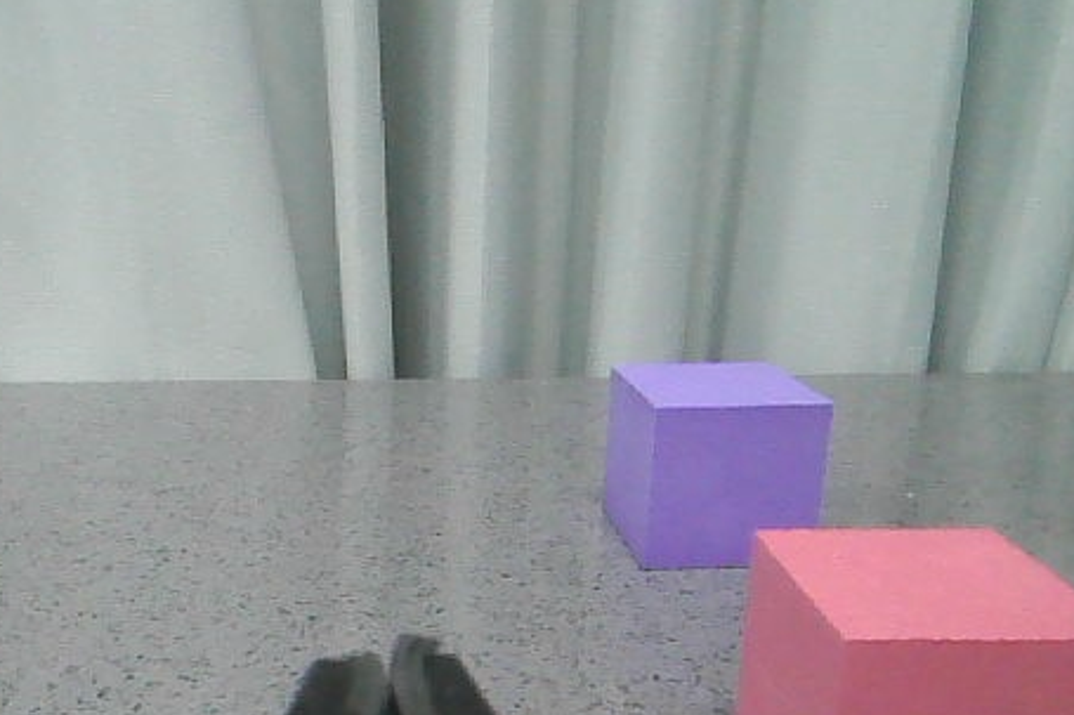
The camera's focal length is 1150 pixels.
**Question:** If the left and right halves of the photo were swapped, would the purple cube at column 714, row 444 end up in the left half?
A) yes
B) no
**Answer:** A)

**Question:** With pixel columns counted from the left edge, is the purple cube at column 714, row 444's column minus the centre column positive or negative?
A) positive
B) negative
**Answer:** A)

**Question:** Does the pink-red block at column 933, row 694 lie within pixel columns 0 to width / 2?
A) no
B) yes
**Answer:** A)

